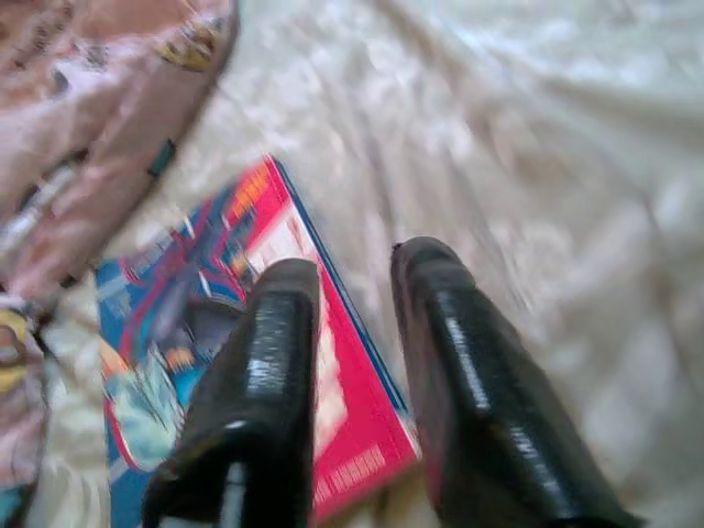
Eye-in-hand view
**Question:** Depth of point [91, 332] from the viewer, in cm?
**Answer:** 28.7 cm

**Question:** From the camera's point of view, is point [21, 146] or point [406, 487] farther away?
**Answer:** point [21, 146]

**Question:** What is the depth value of point [59, 207], in cm?
**Answer:** 33.5 cm

